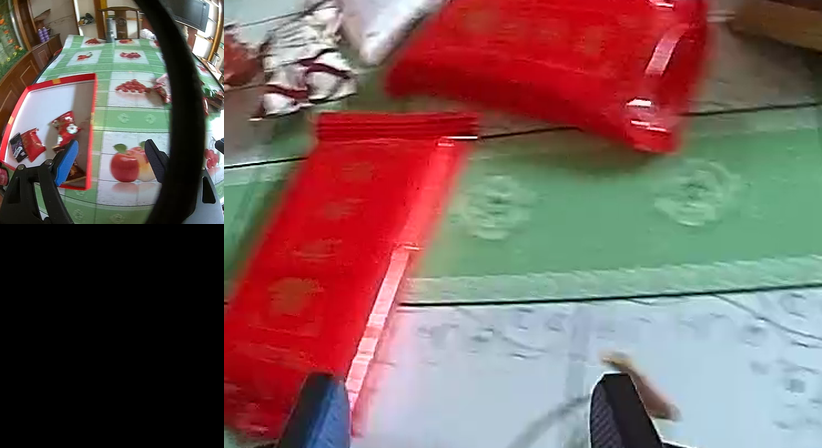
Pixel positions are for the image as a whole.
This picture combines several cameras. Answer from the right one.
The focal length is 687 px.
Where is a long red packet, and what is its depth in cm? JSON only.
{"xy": [328, 273], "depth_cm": 18.5}
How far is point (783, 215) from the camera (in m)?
0.16
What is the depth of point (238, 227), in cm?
23.3
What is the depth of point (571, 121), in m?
0.20
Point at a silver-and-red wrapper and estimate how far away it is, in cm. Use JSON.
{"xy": [306, 62], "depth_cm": 24.6}
